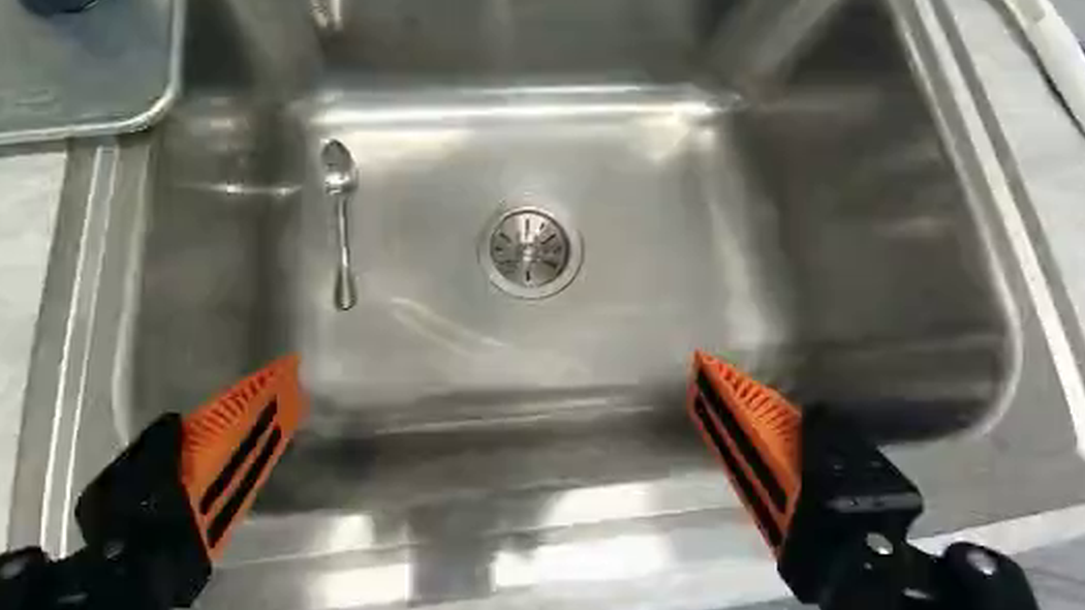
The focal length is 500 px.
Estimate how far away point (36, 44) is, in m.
0.307
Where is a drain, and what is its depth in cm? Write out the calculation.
Location: (528, 251)
Edge pixels: (486, 231), (574, 276)
Span in the image = √((574 - 486)² + (276 - 231)²) = 99 px
Actual span ≈ 10.4 cm
Depth = focal length × actual span / span in the image = 500 × 10.4 / 99 = 52.5 cm
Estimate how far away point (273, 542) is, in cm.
24.9
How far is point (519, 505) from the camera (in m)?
0.265
